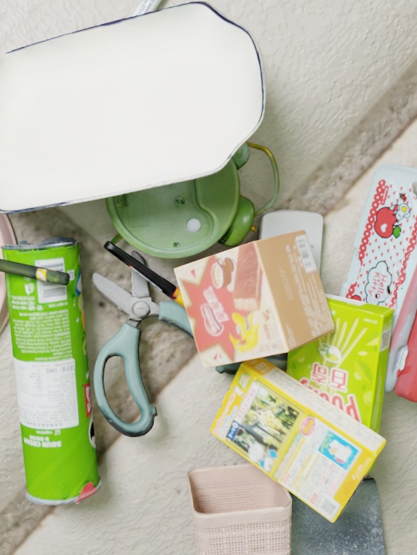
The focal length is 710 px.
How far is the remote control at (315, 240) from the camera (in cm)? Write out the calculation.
Edge pixels: (286, 210), (286, 365)
Actual span across the view ≈ 14.6 cm
Span in pixels = 365 − 210 = 155 px
Depth = focal length × actual span / span in pixels = 710 × 14.6 / 155 = 66.9 cm
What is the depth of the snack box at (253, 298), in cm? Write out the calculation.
Edge pixels: (188, 319), (321, 280)
Actual span across the view ≈ 11.9 cm
Span in pixels = √((321 − 188)² + (319 − 280)²) = 139 px
Depth = focal length × actual span / span in pixels = 710 × 11.9 / 139 = 60.8 cm
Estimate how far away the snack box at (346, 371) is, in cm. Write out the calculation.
Edge pixels: (386, 307), (366, 427)
Actual span across the view ≈ 10.9 cm
Span in pixels = √((386 − 366)² + (427 − 307)²) = 122 px
Depth = focal length × actual span / span in pixels = 710 × 10.9 / 122 = 63.4 cm
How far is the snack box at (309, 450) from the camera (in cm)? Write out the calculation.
Edge pixels: (226, 393), (360, 481)
Actual span across the view ≈ 14.4 cm
Span in pixels = √((360 − 226)² + (481 − 393)²) = 160 px
Depth = focal length × actual span / span in pixels = 710 × 14.4 / 160 = 63.9 cm
